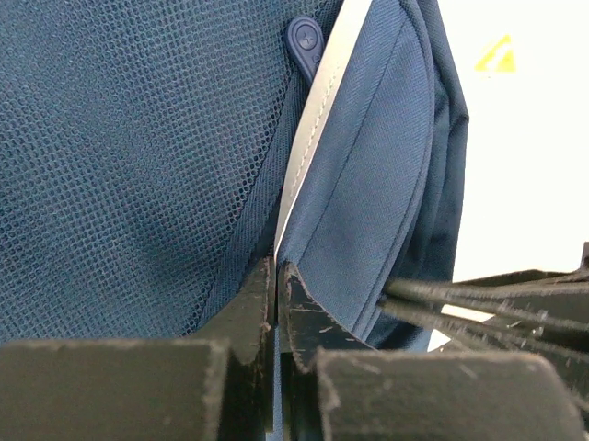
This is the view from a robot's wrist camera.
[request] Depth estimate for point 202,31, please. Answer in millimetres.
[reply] 119 mm.
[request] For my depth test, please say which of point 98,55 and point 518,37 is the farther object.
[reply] Point 518,37.
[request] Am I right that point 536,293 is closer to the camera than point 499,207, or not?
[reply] Yes.
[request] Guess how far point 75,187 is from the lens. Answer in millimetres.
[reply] 108 mm.
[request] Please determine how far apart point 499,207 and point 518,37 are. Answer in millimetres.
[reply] 139 mm.
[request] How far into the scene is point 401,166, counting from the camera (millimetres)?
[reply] 157 mm.
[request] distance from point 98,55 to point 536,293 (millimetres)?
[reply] 157 mm.
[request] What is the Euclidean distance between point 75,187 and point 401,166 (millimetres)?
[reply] 115 mm.
